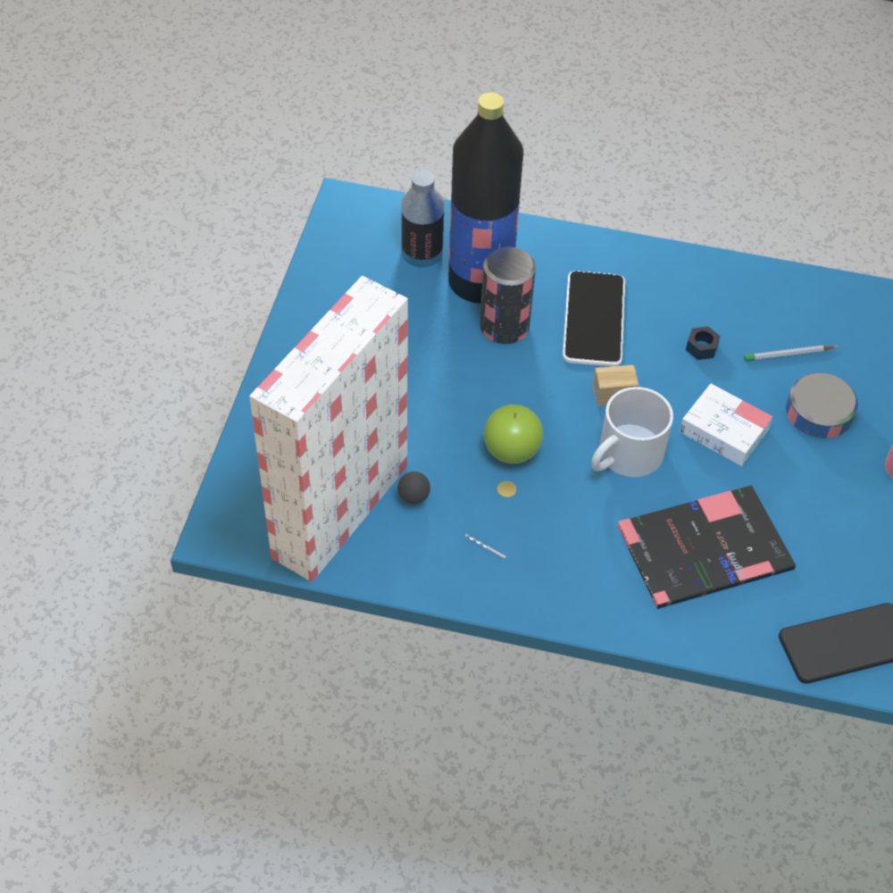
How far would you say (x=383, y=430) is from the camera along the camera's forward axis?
1711 millimetres

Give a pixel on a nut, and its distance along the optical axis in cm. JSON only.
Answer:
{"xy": [704, 337], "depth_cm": 196.4}

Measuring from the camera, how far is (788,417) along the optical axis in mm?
1893

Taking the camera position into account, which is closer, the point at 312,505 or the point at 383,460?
the point at 312,505

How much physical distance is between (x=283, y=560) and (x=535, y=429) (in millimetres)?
341

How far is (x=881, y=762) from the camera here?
245.8 centimetres

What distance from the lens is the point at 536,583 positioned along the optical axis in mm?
1743

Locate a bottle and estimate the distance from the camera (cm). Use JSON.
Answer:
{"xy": [422, 221], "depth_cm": 196.9}

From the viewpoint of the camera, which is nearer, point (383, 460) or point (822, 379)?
point (383, 460)

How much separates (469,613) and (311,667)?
0.880 m

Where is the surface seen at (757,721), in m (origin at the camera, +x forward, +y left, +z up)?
(2.498, -0.521, -0.460)

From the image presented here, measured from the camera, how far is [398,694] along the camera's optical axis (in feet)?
8.243

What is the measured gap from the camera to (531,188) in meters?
3.243

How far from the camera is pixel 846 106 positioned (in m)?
3.427

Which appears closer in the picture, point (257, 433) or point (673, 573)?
point (257, 433)

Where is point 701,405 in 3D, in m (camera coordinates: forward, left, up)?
(1.870, -0.320, 0.051)

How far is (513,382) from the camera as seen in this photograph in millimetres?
1922

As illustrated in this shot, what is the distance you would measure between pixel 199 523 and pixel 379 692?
82.0 cm

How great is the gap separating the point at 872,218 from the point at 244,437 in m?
1.852
